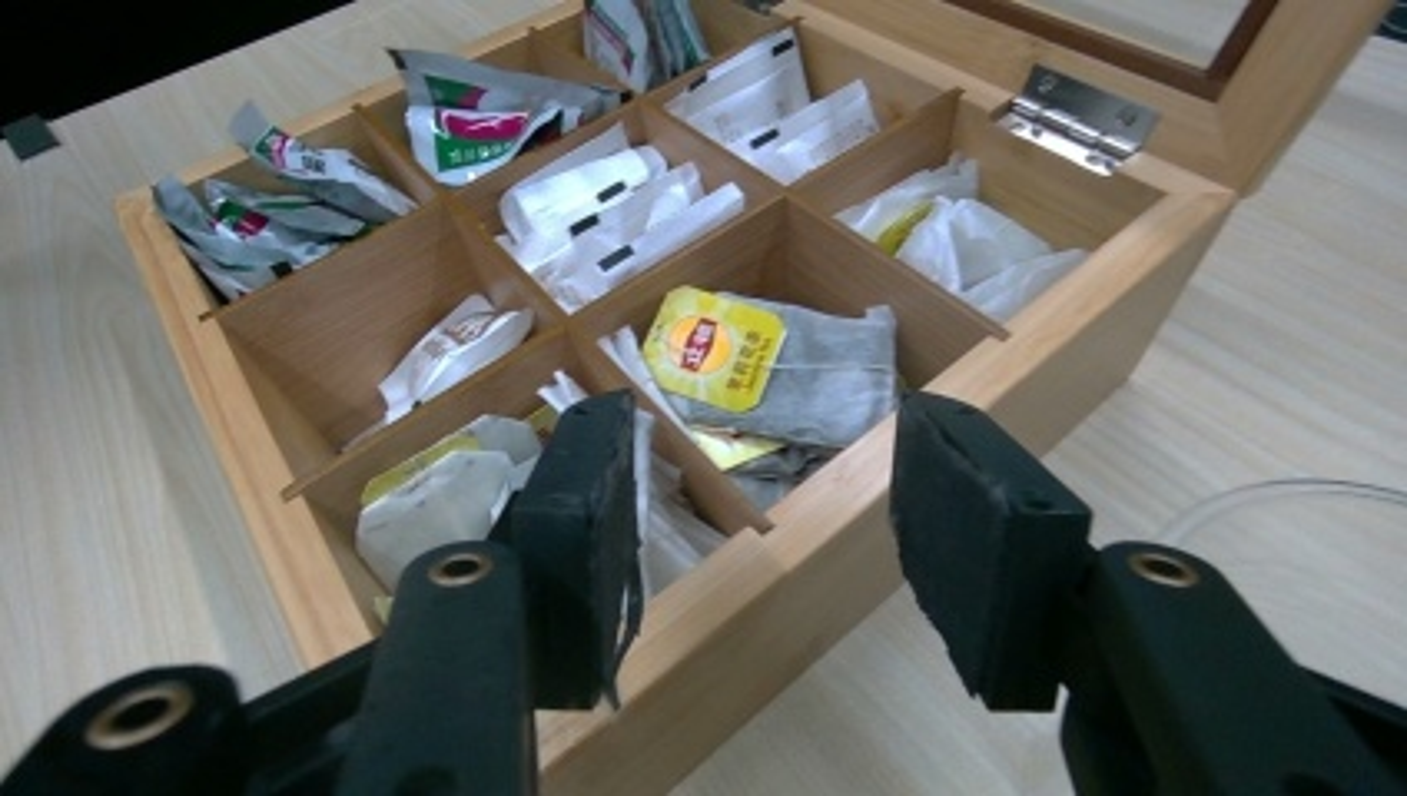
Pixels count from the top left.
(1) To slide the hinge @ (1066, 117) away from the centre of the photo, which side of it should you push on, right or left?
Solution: left
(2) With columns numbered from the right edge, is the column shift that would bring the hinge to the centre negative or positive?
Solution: positive
